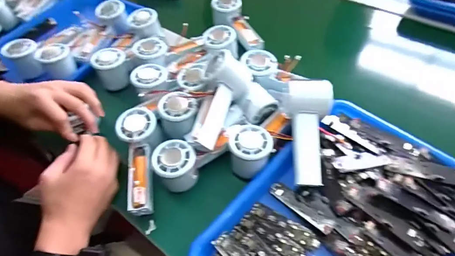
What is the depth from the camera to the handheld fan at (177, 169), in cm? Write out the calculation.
Edge pixels: (175, 139), (175, 192)
Actual span across the view ≈ 7.5 cm
Apparent span = 192 - 139 = 53 px
Focal length ≈ 300 px
Distance from the camera = focal length · actual span / apparent span = 300 · 7.5 / 53 = 42.5 cm
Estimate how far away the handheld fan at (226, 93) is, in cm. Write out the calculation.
Edge pixels: (243, 64), (194, 145)
Actual span across the view ≈ 13.7 cm
Apparent span = √((243 - 194)² + (145 - 64)²) = 95 px
Distance from the camera = focal length · actual span / apparent span = 300 · 13.7 / 95 = 43.3 cm
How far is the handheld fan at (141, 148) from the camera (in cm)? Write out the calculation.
Edge pixels: (134, 107), (151, 214)
Actual span across the view ≈ 15.6 cm
Apparent span = √((151 - 134)² + (214 - 107)²) = 108 px
Distance from the camera = focal length · actual span / apparent span = 300 · 15.6 / 108 = 43.3 cm
